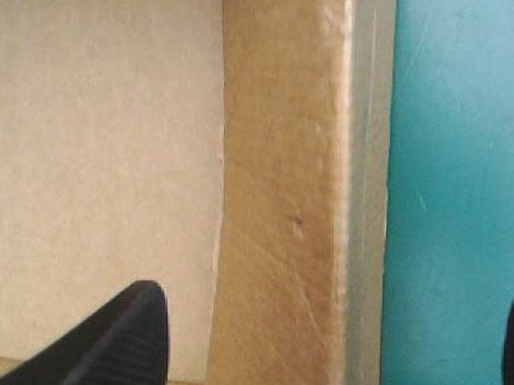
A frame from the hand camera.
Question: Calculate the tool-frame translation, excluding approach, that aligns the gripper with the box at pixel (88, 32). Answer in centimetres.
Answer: The gripper should go 11 cm to the left and 3 cm up.

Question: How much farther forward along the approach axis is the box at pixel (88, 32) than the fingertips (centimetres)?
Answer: 17 cm more.

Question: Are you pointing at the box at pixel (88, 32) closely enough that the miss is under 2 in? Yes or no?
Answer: no

